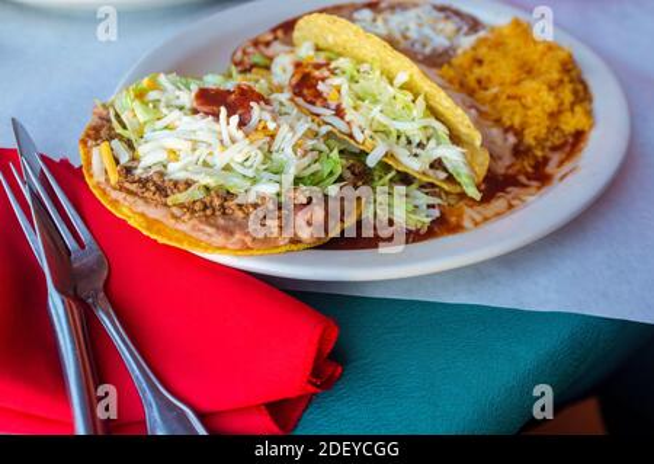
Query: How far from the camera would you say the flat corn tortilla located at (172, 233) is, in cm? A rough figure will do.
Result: 51
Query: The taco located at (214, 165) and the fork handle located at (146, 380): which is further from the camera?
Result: taco
